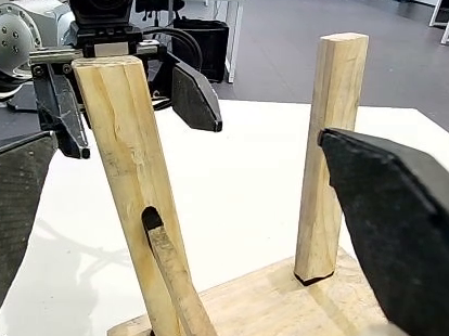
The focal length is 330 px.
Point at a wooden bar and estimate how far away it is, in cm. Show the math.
Pixel: (113, 87)
Edge pixels: (116, 205), (170, 189)
Apparent size = √((170 − 116)² + (205 − 189)²) = 56 px
Real size ≈ 3.2 cm
Distance from the camera = focal length × real size ÷ apparent size = 330 × 3.2 ÷ 56 = 18.9 cm
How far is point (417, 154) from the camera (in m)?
0.064
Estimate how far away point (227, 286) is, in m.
0.281
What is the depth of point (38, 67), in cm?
20.6
